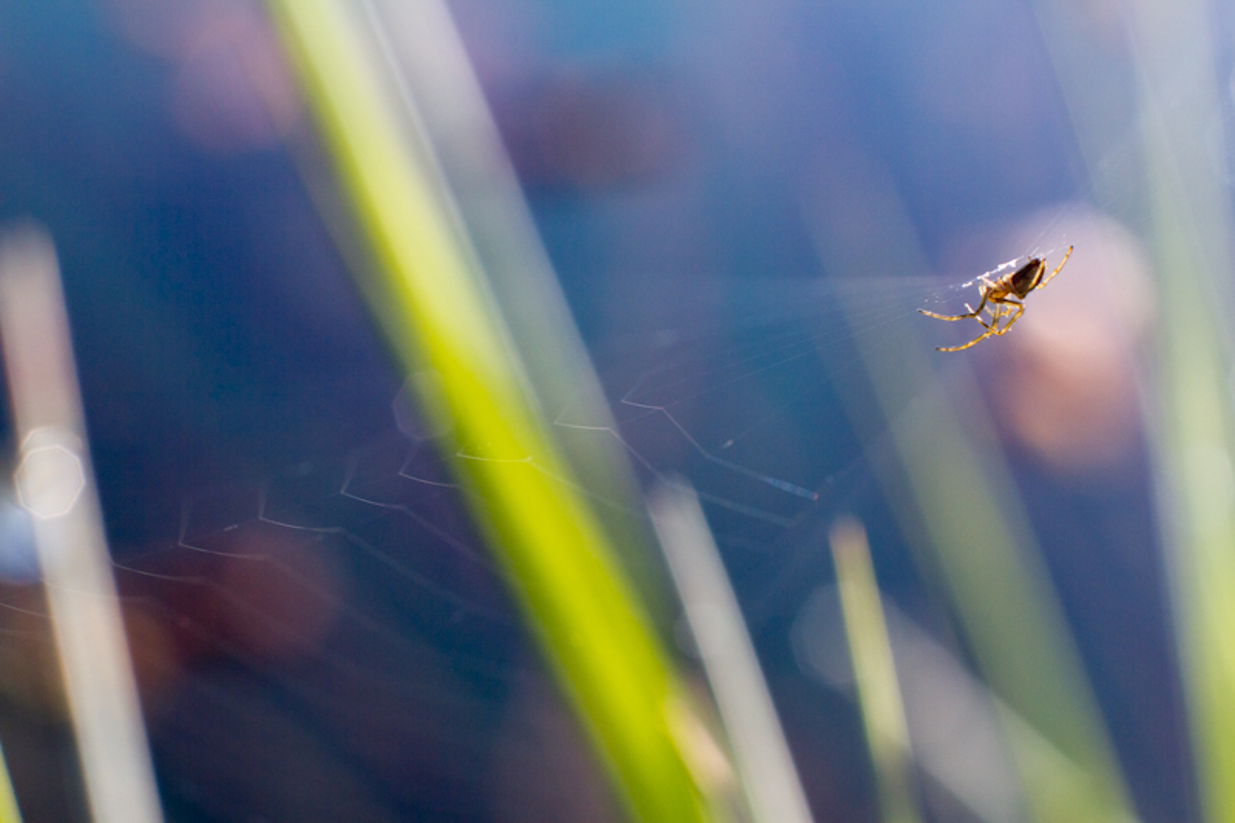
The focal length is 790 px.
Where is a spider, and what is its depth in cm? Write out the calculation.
Pixel: (1004, 298)
Opposite edges: (936, 349), (1072, 247)
Span in the image = √((1072 − 936)² + (349 − 247)²) = 170 px
Physical span ≈ 1.4 cm
Distance = focal length × physical span ÷ span in the image = 790 × 1.4 ÷ 170 = 6.5 cm
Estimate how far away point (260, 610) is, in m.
0.083
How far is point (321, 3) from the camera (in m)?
0.030
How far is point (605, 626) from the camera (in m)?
0.026
